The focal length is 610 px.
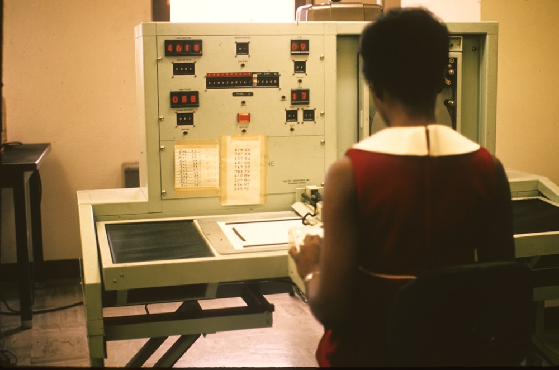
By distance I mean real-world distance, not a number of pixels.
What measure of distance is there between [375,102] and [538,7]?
8.18 ft

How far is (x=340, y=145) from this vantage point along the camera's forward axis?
2.26 m

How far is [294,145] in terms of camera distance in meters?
2.16

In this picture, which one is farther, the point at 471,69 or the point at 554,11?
the point at 554,11

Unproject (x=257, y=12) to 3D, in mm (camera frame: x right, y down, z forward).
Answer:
(-155, -1213, 4289)

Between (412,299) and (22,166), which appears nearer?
(412,299)

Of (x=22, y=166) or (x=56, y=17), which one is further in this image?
(x=56, y=17)

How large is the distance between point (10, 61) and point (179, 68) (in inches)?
94.1

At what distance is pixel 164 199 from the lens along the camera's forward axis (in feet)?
6.82

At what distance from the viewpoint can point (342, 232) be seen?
40.0 inches

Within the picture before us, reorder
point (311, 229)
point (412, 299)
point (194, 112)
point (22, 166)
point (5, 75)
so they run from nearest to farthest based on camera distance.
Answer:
1. point (412, 299)
2. point (311, 229)
3. point (194, 112)
4. point (22, 166)
5. point (5, 75)

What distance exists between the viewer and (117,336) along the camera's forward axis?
171 cm

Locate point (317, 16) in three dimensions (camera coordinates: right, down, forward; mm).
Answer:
(141, -620, 2250)

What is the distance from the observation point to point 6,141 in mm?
3896

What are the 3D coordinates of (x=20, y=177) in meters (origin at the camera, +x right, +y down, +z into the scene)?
(-1.31, -0.04, 3.10)

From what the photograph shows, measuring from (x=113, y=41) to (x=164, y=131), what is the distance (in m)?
2.25

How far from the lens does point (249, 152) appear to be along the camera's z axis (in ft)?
6.95

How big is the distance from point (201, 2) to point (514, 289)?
3520 mm

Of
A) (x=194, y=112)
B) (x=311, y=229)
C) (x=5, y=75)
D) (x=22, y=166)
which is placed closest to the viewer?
(x=311, y=229)

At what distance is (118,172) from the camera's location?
4141mm

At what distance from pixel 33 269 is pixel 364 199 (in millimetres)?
3370

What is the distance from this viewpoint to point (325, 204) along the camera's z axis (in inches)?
40.4

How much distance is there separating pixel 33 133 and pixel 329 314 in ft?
11.3
